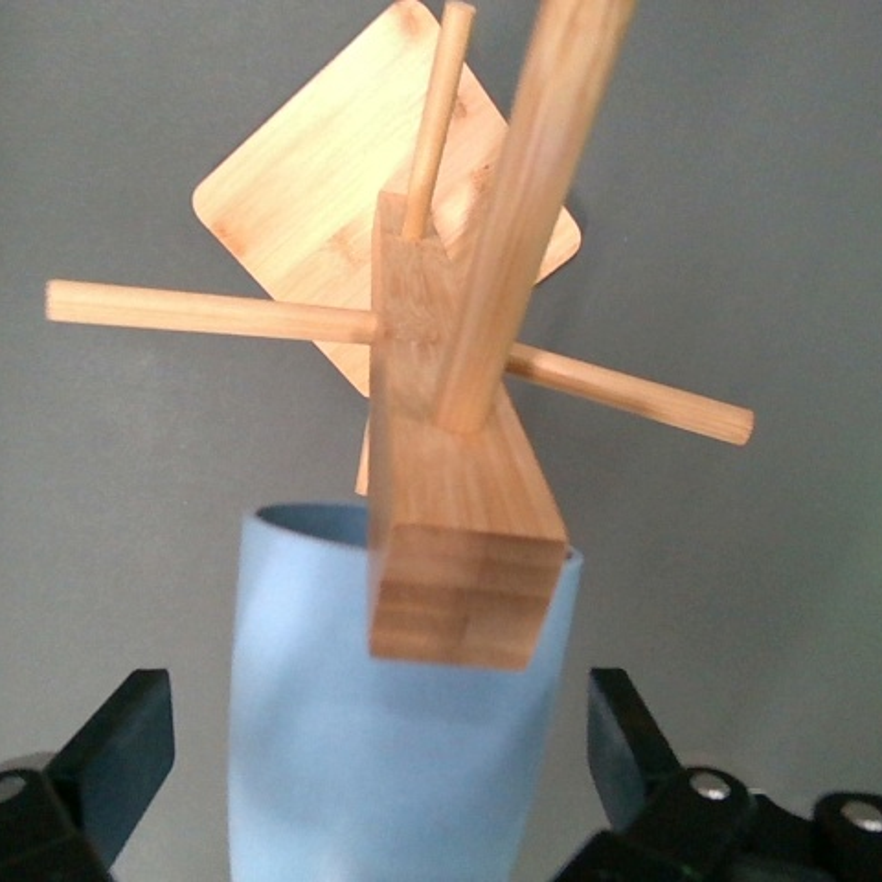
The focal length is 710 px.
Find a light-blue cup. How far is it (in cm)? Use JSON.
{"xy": [377, 770], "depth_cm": 13.3}
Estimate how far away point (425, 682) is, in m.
0.130
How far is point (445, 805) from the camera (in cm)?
13.5
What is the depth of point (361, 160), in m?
0.388
